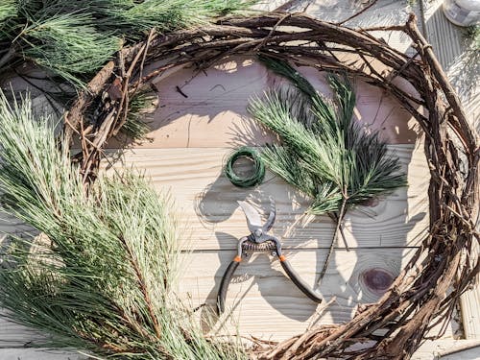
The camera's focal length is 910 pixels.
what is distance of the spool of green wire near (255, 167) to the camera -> That's 1.53 meters.
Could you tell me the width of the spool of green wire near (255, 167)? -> Close to 0.07 meters.
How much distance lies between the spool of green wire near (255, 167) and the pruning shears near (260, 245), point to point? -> approx 0.13 meters
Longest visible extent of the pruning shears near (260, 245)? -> 0.20 meters or so.
